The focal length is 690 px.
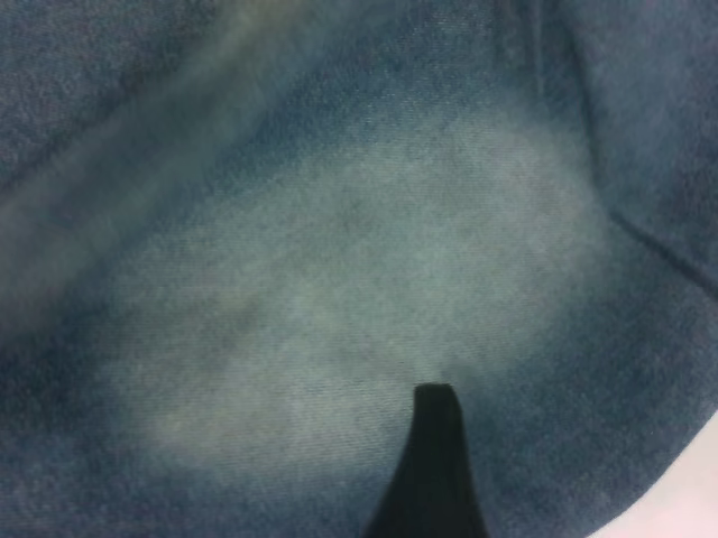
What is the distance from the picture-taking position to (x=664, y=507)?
0.670ft

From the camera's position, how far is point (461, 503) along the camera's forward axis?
0.087 m

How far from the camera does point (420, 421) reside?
11.1 cm
